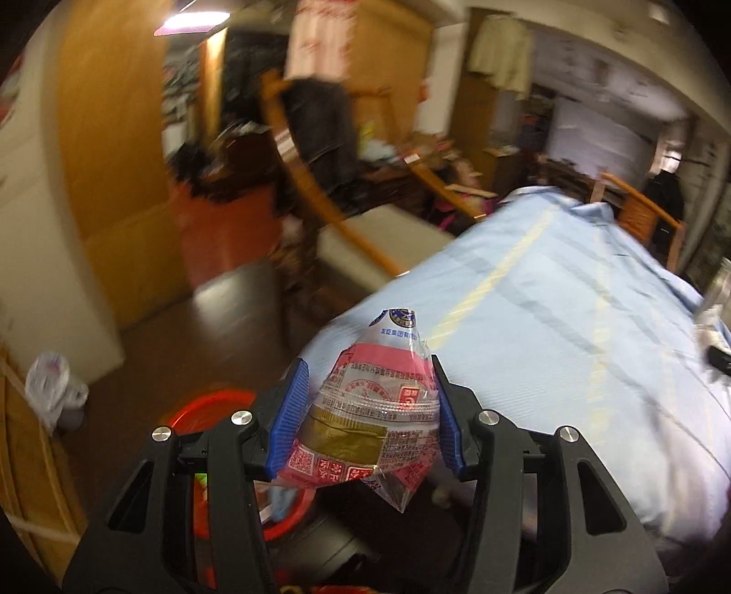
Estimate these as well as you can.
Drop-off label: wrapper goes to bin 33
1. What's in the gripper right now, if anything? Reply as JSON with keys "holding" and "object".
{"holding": true, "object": "crumpled clear and red plastic wrapper with printed text"}
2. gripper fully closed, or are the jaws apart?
Jaws apart, partly open
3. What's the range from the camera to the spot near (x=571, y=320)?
about 10.3 inches
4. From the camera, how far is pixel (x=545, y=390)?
about 7.0 inches
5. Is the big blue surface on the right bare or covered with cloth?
It's covered with a light blue cloth with pale yellow stripes.
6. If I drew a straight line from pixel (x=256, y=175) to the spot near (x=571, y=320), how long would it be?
about 135.2 inches
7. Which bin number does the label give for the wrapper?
The label says the wrapper goes to bin 33.
